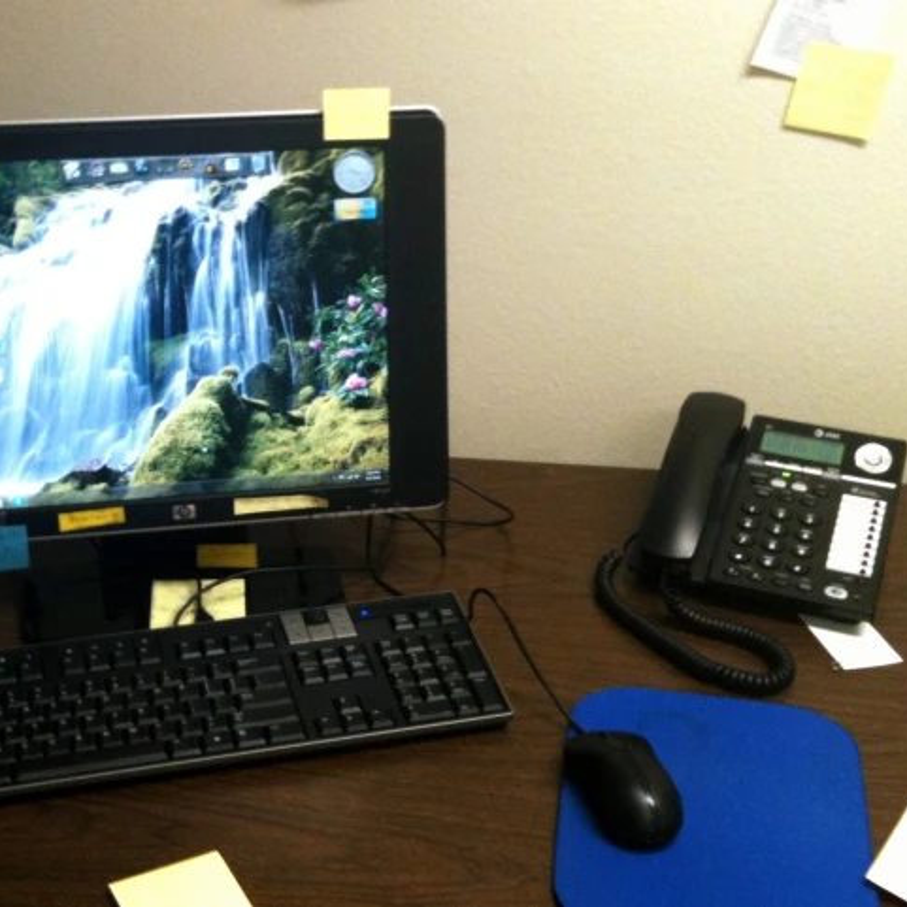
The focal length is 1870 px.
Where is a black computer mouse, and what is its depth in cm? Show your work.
Pixel: (625, 789)
Opposite edges: (577, 734), (670, 841)
Size in the image = √((670 - 577)² + (841 - 734)²) = 142 px
Real size ≈ 9.0 cm
Distance from the camera = focal length × real size / size in the image = 1870 × 9.0 / 142 = 118.5 cm
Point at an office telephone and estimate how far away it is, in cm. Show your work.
Pixel: (760, 532)
Opposite edges: (625, 626), (889, 438)
Size in the image = √((889 - 625)² + (626 - 438)²) = 324 px
Real size ≈ 24.4 cm
Distance from the camera = focal length × real size / size in the image = 1870 × 24.4 / 324 = 140.8 cm
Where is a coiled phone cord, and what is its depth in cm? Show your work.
Pixel: (700, 628)
Opposite edges: (594, 583), (789, 685)
Size in the image = √((789 - 594)² + (685 - 583)²) = 220 px
Real size ≈ 15.8 cm
Distance from the camera = focal length × real size / size in the image = 1870 × 15.8 / 220 = 134.3 cm
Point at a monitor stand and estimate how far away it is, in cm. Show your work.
Pixel: (164, 557)
Opposite edges: (25, 594), (334, 560)
Size in the image = √((334 - 25)² + (594 - 560)²) = 311 px
Real size ≈ 23.5 cm
Distance from the camera = focal length × real size / size in the image = 1870 × 23.5 / 311 = 141.3 cm
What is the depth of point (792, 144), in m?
1.472
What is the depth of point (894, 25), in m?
1.420
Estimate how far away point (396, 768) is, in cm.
123.8
